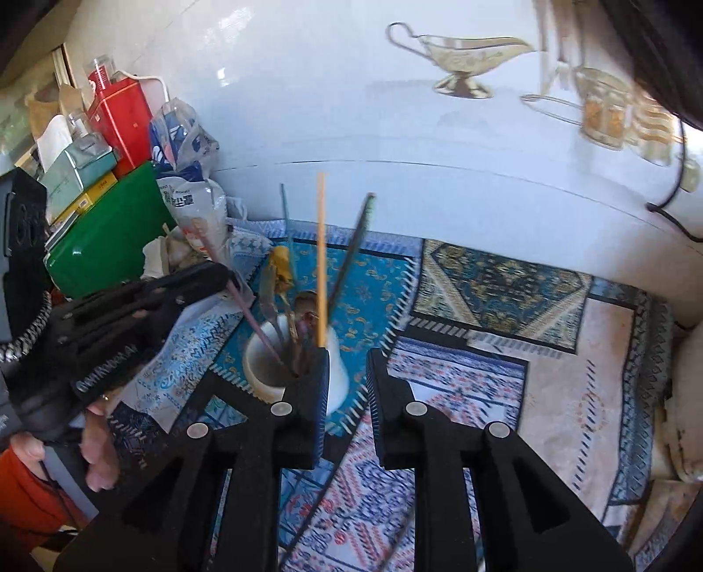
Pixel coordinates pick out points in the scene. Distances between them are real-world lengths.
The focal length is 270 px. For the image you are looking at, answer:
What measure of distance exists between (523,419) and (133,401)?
1.625 ft

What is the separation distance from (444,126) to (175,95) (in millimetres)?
414

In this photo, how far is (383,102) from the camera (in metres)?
0.22

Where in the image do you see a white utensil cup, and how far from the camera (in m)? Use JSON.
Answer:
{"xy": [264, 368], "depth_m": 0.253}

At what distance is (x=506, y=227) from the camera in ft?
0.88

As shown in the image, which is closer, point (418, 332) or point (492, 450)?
point (492, 450)

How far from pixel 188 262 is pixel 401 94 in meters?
0.40

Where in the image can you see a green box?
(100,232)

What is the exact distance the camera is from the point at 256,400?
1.011 feet

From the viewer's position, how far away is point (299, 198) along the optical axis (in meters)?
0.38

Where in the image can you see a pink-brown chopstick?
[245,303]

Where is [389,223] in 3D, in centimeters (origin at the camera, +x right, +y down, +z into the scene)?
(6.1, -8.9, 34.8)

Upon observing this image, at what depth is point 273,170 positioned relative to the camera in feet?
1.18

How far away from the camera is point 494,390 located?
0.26 meters

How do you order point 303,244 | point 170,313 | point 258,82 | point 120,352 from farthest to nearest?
point 303,244 > point 258,82 > point 170,313 > point 120,352

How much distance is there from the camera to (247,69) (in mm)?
237

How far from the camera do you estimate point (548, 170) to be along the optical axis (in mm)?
192

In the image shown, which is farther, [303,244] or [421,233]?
[303,244]

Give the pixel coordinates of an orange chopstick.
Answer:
[321, 259]

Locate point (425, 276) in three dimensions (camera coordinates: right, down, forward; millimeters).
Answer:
(110, -20, 355)

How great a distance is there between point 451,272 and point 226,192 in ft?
1.31
